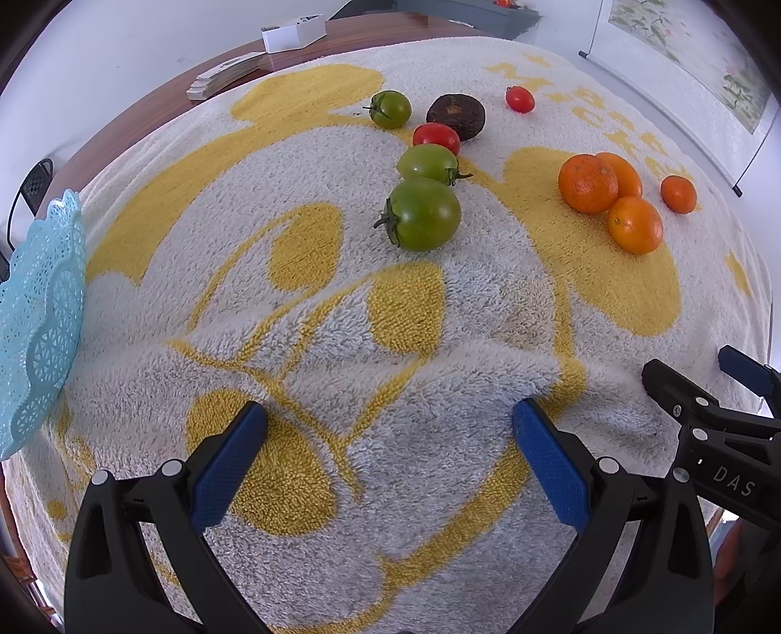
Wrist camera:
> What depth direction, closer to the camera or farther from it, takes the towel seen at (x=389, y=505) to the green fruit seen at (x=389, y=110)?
farther
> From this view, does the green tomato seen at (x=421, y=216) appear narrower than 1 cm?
No
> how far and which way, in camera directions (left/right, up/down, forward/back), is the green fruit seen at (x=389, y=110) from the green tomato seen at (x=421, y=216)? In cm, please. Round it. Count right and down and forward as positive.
-1, -10, +5
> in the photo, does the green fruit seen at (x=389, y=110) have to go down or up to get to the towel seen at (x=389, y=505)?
down
